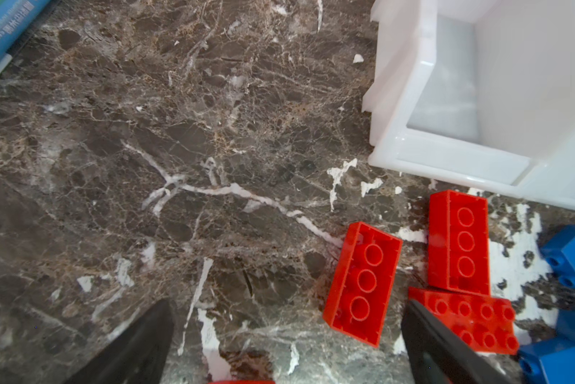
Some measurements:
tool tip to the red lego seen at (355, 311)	8.1cm
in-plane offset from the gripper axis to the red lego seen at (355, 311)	4.6cm to the right, then 5.4cm down
